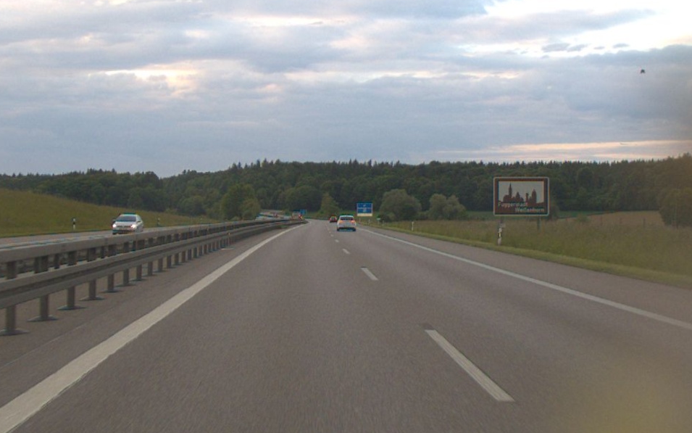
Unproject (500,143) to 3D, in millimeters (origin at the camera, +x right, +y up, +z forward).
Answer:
(8445, 3792, 64105)

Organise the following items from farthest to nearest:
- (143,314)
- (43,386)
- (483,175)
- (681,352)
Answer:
(483,175) > (143,314) > (681,352) > (43,386)

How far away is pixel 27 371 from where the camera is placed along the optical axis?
11.3 m

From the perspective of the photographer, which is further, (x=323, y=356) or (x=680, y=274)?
(x=680, y=274)

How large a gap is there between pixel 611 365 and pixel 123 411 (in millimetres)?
5569

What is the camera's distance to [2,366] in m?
11.9

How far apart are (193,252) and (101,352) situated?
88.0 ft

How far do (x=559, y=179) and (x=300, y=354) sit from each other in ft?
172

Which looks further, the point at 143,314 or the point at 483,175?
the point at 483,175

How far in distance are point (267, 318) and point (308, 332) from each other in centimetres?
196

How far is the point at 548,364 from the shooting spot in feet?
40.2

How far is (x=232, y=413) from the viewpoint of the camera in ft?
29.2

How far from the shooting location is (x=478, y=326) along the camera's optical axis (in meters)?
16.4

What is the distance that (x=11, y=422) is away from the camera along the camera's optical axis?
27.7 ft

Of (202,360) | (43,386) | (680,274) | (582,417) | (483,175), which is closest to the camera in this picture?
(582,417)

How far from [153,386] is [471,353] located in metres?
4.28

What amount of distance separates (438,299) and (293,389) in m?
11.2

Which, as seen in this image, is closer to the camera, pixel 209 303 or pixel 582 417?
pixel 582 417

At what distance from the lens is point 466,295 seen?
74.4 ft

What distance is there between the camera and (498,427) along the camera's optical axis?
853cm

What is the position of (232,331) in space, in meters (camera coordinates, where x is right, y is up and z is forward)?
(-1.46, -1.41, 15.08)

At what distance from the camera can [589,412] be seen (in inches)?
368

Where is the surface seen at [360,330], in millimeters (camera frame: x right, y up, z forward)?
(196, -1433, 15502)
